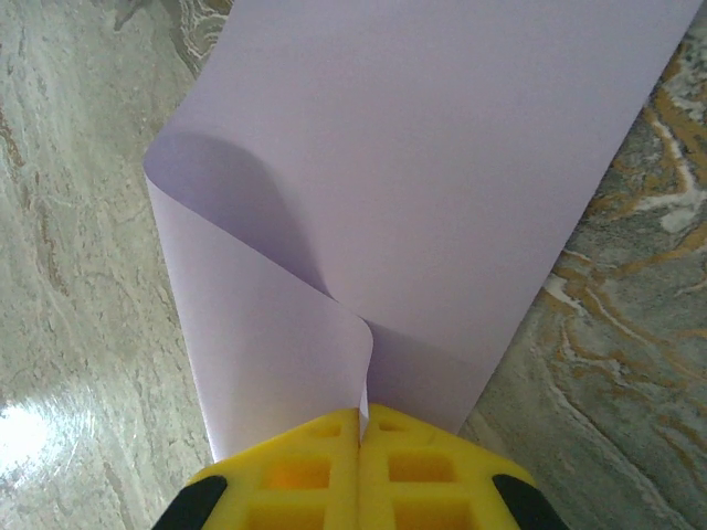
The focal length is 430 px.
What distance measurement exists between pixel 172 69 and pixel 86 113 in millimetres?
42

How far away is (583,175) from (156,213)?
4.31 inches

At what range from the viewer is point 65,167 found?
148mm

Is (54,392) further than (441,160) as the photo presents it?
Yes

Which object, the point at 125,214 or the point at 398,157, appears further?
the point at 125,214

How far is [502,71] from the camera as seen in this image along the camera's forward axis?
8.1 centimetres

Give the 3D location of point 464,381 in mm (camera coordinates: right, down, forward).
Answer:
(22, 23, 86)

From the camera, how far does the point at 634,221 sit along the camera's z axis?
7.3 cm

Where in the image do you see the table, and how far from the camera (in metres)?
(66, 221), 0.148 metres

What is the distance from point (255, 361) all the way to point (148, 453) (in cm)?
5.6

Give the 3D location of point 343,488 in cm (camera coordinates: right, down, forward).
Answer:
(-0.2, 3.1, 6.0)

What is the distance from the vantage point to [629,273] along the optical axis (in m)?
0.07

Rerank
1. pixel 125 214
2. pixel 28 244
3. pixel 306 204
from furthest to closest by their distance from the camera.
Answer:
1. pixel 28 244
2. pixel 125 214
3. pixel 306 204

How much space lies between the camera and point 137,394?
5.20 inches

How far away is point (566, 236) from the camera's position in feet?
0.25

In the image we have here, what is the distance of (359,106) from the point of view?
95 mm

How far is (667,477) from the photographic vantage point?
0.234 ft

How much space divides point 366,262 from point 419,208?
0.02 metres

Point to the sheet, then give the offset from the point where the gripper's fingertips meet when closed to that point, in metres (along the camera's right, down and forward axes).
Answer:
[442, 166], offset (0.016, -0.055, -0.007)
